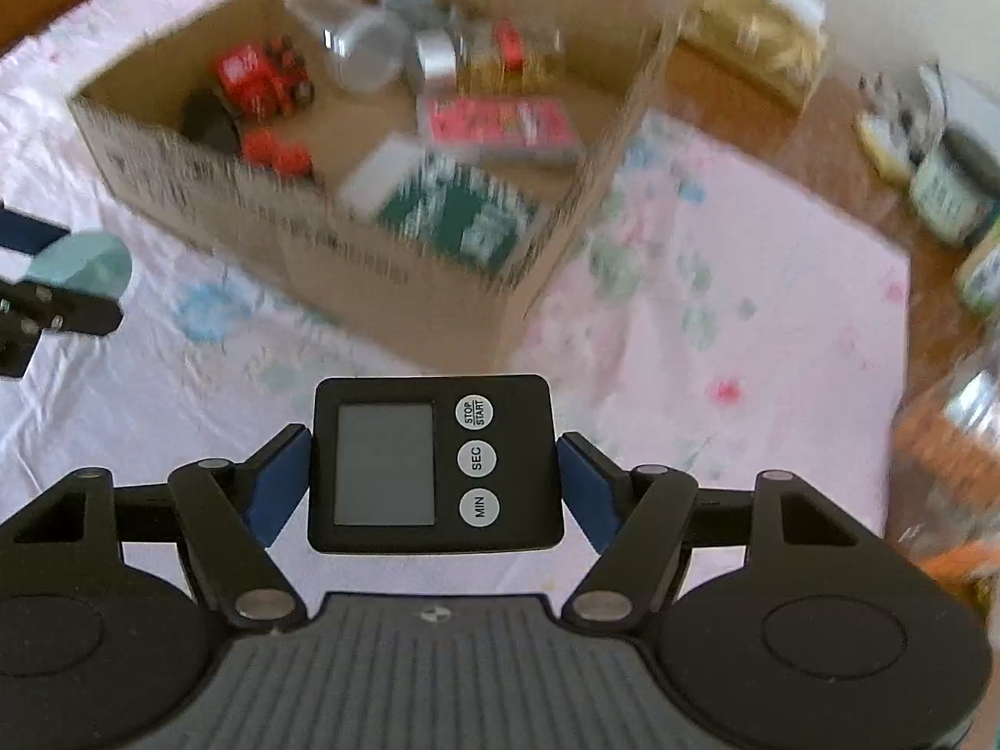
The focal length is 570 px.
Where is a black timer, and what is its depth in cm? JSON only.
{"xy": [435, 464], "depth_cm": 12.5}
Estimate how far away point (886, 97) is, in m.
0.416
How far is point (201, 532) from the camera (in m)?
0.070
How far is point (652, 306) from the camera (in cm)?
27.0
